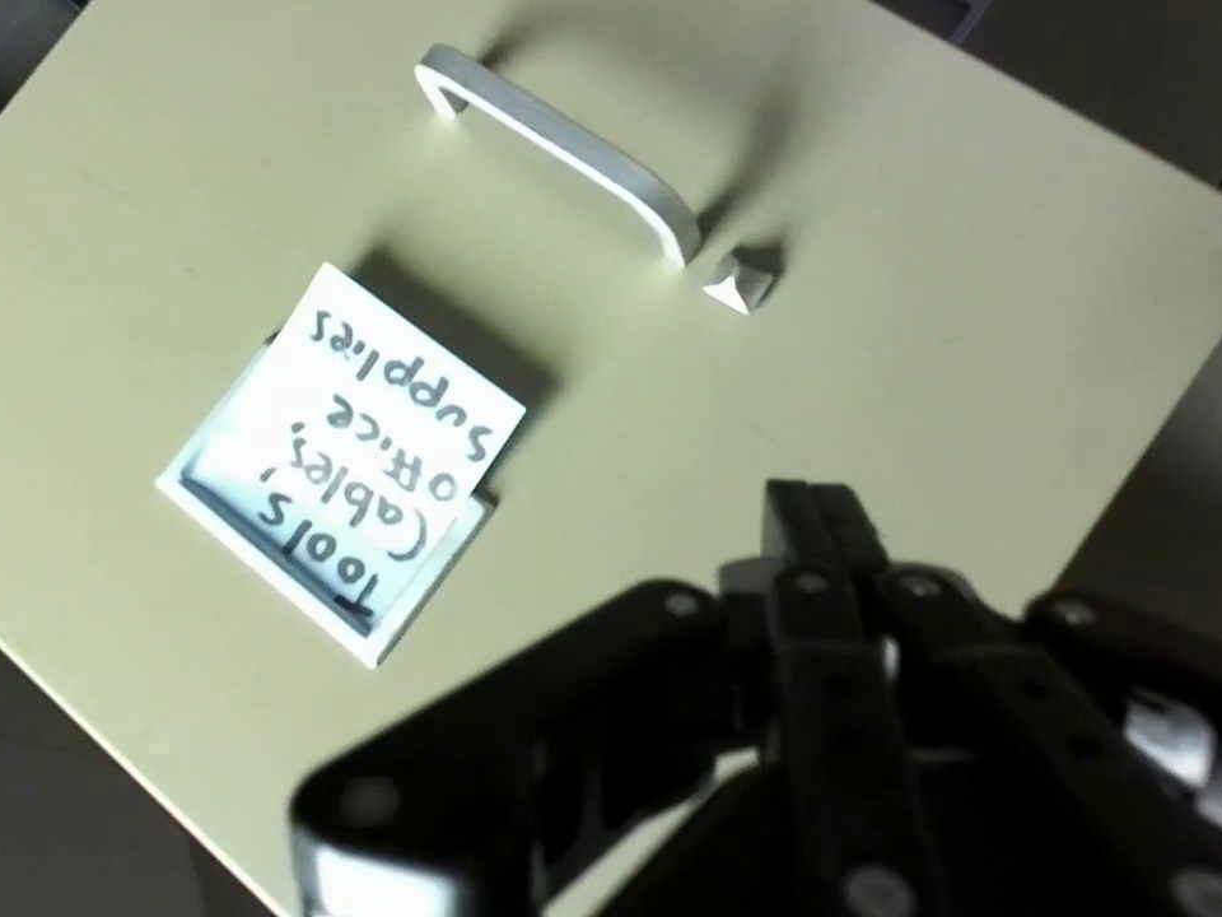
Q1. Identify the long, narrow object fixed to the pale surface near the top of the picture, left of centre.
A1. It is a light-coloured pull handle.

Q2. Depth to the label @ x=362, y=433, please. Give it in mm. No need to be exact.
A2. The label @ x=362, y=433 lies at roughly 266 millimetres from the camera.

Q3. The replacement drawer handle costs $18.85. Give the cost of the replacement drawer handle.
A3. $18.85

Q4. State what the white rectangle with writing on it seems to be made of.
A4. It seems to be made of paper or thin card.

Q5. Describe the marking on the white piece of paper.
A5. Dark handwritten words, upside down

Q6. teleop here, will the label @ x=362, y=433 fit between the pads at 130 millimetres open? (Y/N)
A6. Y

